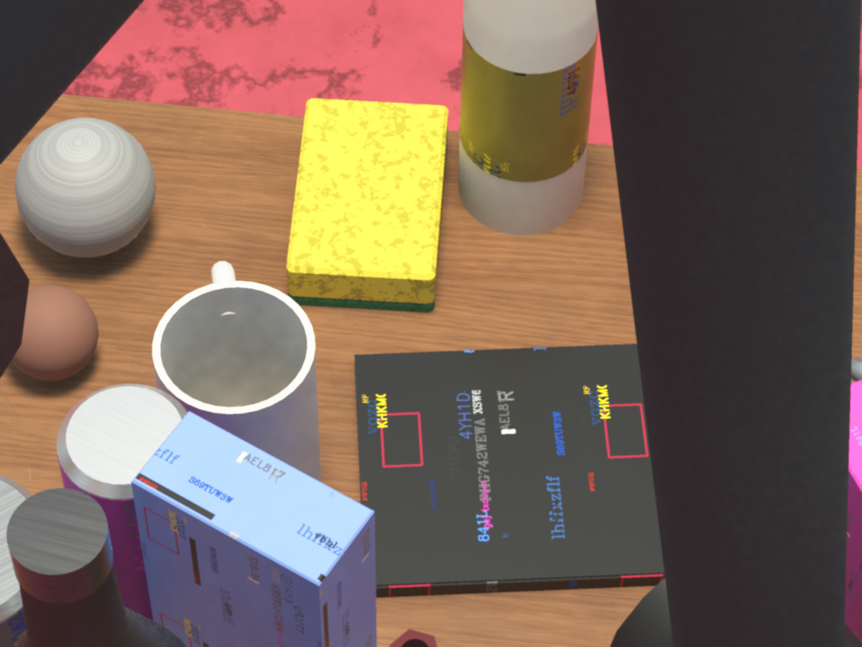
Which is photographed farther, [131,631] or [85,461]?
[85,461]

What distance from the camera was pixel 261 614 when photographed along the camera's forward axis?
940 millimetres

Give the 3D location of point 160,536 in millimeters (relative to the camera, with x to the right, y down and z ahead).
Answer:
(-100, 79, 940)

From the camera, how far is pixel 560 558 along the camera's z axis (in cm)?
108.6

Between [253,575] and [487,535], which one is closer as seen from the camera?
[253,575]

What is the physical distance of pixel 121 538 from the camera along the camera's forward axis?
98.3 centimetres

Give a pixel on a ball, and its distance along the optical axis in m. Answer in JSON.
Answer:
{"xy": [85, 187], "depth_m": 1.141}

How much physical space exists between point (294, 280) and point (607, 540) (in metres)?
0.191

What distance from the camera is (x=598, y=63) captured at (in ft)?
6.810

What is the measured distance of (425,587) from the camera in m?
1.080

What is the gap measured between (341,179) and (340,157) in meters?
0.013

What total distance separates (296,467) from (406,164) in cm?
19.2

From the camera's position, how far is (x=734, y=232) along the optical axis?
1.933 feet

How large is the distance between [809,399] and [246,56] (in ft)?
4.755

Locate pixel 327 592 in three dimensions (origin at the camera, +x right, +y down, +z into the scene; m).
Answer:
(-0.037, 0.096, 0.906)

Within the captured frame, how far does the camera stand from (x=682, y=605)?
2.632 ft

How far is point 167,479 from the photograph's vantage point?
919mm

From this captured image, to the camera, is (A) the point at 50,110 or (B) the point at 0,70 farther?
(A) the point at 50,110
